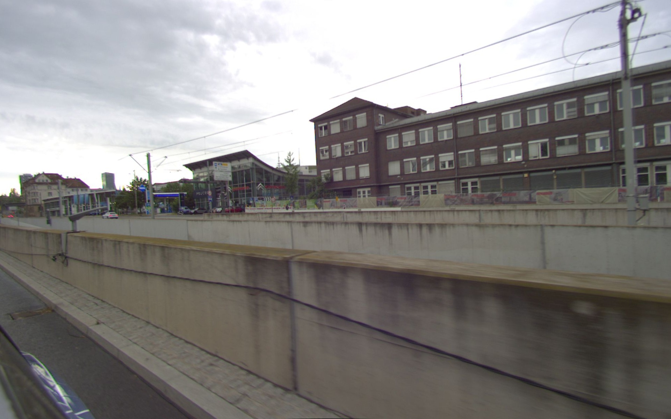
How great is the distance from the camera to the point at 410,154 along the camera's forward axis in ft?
163

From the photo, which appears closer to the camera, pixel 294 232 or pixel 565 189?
pixel 294 232

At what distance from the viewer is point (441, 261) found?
11.6 m

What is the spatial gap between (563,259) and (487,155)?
3688cm

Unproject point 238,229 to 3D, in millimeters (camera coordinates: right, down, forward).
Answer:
(-5095, 1127, 19248)

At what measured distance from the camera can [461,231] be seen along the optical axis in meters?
11.1

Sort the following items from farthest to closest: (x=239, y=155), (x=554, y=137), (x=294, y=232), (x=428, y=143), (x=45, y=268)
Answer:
(x=239, y=155) → (x=428, y=143) → (x=554, y=137) → (x=294, y=232) → (x=45, y=268)

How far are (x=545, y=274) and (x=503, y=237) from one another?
1.43m

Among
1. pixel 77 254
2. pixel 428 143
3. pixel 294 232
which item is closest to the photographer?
pixel 77 254

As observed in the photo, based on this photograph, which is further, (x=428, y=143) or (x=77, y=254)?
(x=428, y=143)

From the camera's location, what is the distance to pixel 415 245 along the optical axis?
1216cm

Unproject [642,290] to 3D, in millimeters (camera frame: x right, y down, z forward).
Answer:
(7449, 1909, 8308)

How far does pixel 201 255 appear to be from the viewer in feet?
72.5

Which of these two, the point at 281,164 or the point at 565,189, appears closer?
the point at 565,189

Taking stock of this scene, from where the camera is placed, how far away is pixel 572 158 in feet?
122

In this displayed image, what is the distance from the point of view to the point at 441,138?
2132 inches

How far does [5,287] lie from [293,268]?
1039 centimetres

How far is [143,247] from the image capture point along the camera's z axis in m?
28.2

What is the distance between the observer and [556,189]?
3530 centimetres

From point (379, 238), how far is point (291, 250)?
16.5 ft

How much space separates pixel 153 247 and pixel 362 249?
20053mm

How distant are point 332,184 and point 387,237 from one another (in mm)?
45210

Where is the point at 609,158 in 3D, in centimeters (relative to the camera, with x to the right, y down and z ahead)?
(2824, -492, 3523)
